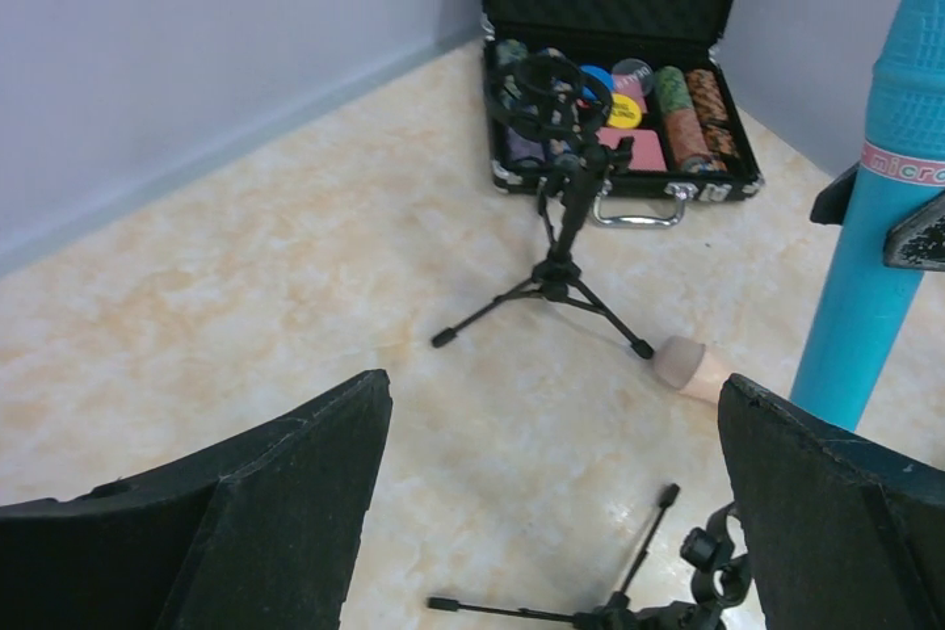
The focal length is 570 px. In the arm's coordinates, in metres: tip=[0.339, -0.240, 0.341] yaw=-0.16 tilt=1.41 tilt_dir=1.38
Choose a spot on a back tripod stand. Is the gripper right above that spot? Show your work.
Back tripod stand: at (541, 84)
Going straight down, the gripper lands at: (475, 558)
Gap right in the image ≈ 0.017 m
Gap up in the image ≈ 0.289 m
Image right, in the arm's axes = (cos(yaw), sin(yaw)) = (cos(-0.16), sin(-0.16)) = (0.987, -0.159)
Image up, in the arm's axes = (-sin(yaw), cos(yaw)) = (0.159, 0.987)
Move = gap right × image right + gap up × image up = 0.017 × (0.987, -0.159) + 0.289 × (0.159, 0.987) = (0.063, 0.283) m
Goal = tip + move = (0.339, -0.240) + (0.063, 0.283) = (0.402, 0.043) m
Distance to move = √(0.063² + 0.283²) = 0.290 m
Lined up (within 0.02 m)? 0.290 ≥ 0.02, so no
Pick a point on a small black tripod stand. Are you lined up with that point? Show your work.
Small black tripod stand: at (722, 578)
Going straight down, the gripper lands at: (475, 558)
Gap right in the image ≈ 0.108 m
Gap up in the image ≈ -0.031 m
Image right, in the arm's axes = (cos(yaw), sin(yaw)) = (cos(-0.16), sin(-0.16)) = (0.987, -0.159)
Image up, in the arm's axes = (-sin(yaw), cos(yaw)) = (0.159, 0.987)
Move = gap right × image right + gap up × image up = 0.108 × (0.987, -0.159) + (-0.031) × (0.159, 0.987) = (0.102, -0.048) m
Goal = tip + move = (0.339, -0.240) + (0.102, -0.048) = (0.441, -0.288) m
Distance to move = √(0.102² + (-0.048)²) = 0.113 m
Lined up (within 0.02 m)? 0.113 ≥ 0.02, so no
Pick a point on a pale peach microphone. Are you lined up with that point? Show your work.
Pale peach microphone: at (692, 370)
Going straight down, the gripper lands at: (475, 558)
Gap right in the image ≈ 0.174 m
Gap up in the image ≈ 0.148 m
Image right, in the arm's axes = (cos(yaw), sin(yaw)) = (cos(-0.16), sin(-0.16)) = (0.987, -0.159)
Image up, in the arm's axes = (-sin(yaw), cos(yaw)) = (0.159, 0.987)
Move = gap right × image right + gap up × image up = 0.174 × (0.987, -0.159) + 0.148 × (0.159, 0.987) = (0.195, 0.118) m
Goal = tip + move = (0.339, -0.240) + (0.195, 0.118) = (0.534, -0.122) m
Distance to move = √(0.195² + 0.118²) = 0.228 m
Lined up (within 0.02 m)? 0.228 ≥ 0.02, so no
